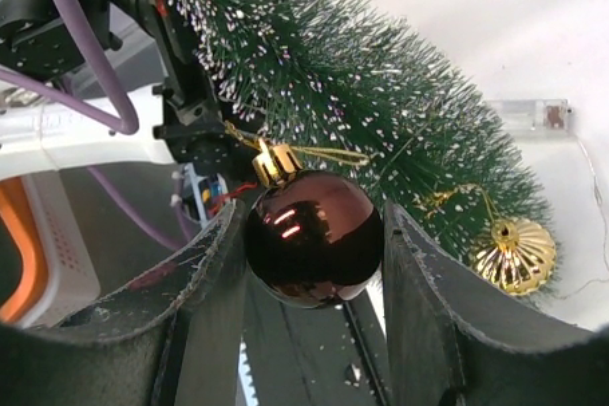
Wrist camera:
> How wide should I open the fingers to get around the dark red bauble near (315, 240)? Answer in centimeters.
3.4
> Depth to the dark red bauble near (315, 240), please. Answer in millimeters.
125
